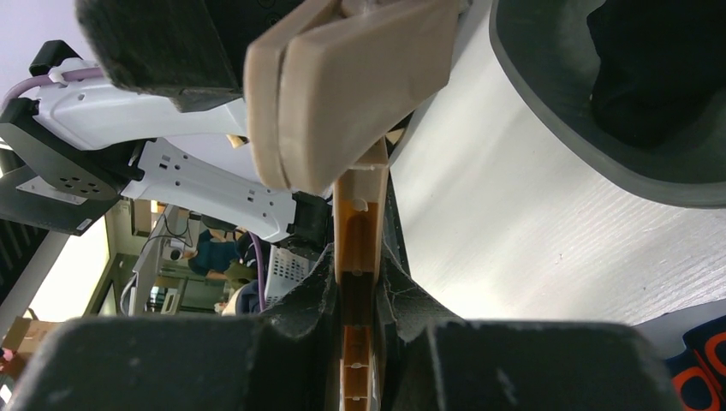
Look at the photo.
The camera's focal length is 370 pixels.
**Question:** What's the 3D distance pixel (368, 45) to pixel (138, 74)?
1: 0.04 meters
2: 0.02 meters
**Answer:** 1

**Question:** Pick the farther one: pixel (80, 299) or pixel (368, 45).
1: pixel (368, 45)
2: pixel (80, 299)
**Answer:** 2

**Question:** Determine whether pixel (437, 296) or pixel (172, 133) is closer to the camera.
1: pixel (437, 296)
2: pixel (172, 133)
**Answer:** 2

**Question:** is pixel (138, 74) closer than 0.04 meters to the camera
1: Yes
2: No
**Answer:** 2

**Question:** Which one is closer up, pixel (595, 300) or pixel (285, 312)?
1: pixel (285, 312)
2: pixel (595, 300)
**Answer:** 1

